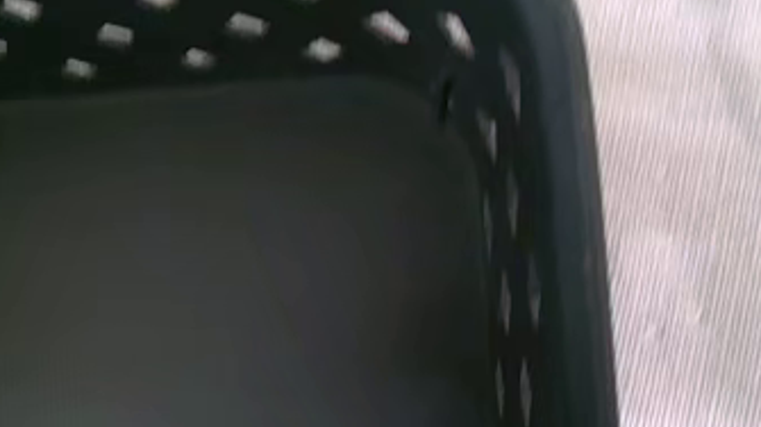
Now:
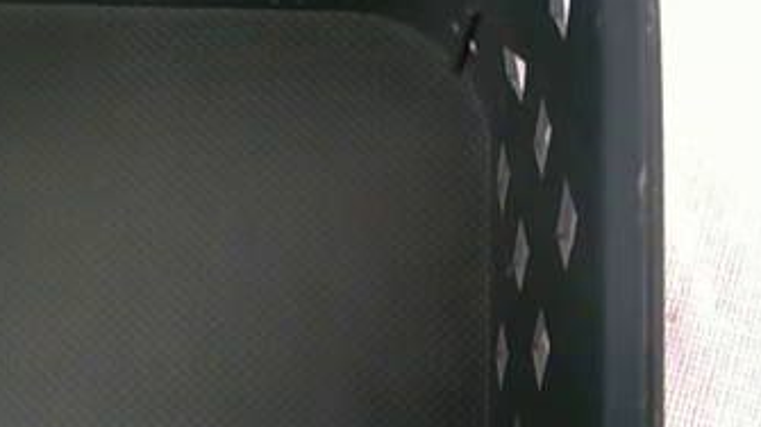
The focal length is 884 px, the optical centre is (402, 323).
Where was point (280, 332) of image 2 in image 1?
[300, 378]
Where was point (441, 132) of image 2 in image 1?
[431, 180]
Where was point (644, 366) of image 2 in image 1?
[607, 418]
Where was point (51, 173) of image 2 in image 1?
[80, 252]
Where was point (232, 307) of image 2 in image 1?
[255, 359]
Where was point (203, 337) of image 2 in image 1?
[231, 388]
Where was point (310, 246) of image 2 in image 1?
[320, 296]
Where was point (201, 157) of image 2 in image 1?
[213, 224]
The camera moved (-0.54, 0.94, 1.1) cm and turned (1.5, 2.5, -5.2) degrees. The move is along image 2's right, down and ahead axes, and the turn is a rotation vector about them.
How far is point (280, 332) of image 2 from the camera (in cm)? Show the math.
In image 1: (300, 378)
Lens distortion: small
Corrected for the turn = (300, 378) rotated by (-1.5, -2.5, 5.2) degrees = (255, 390)
Disparity in y = 390 - 332 = 58 px
Pixels from centre = 390 - 323 = 67 px
Depth = (focal length * move down - pixels from centre * move ahead) / disparity = (884 * 0.94 - 67 * 1.1) / 58 = (830.96 - 73.7) / 58 = 757.26 / 58 = 13.1 cm
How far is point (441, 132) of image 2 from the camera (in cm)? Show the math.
In image 1: (431, 180)
Lens distortion: small
Corrected for the turn = (431, 180) rotated by (-1.5, -2.5, 5.2) degrees = (404, 205)
Disparity in y = 205 - 132 = 73 px
Pixels from centre = 205 - 323 = -118 px
Depth = (focal length * move down - pixels from centre * move ahead) / disparity = (884 * 0.94 - (-118) * 1.1) / 73 = (830.96 - (-129.8)) / 73 = 960.76 / 73 = 13.2 cm
